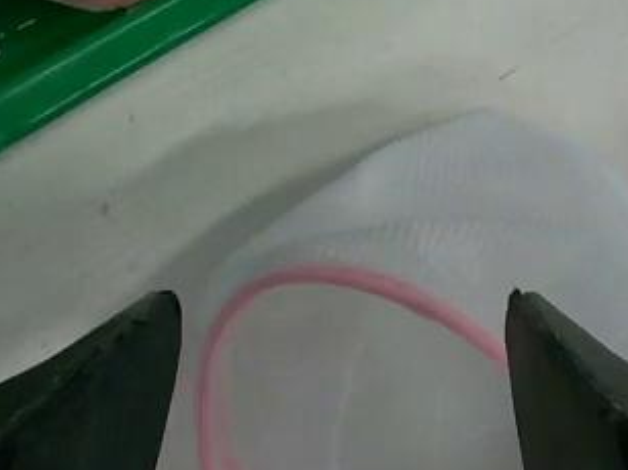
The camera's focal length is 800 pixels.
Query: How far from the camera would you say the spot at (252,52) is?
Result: 25.5 cm
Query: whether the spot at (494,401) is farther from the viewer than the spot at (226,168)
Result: Yes
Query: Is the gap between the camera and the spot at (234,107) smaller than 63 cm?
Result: Yes
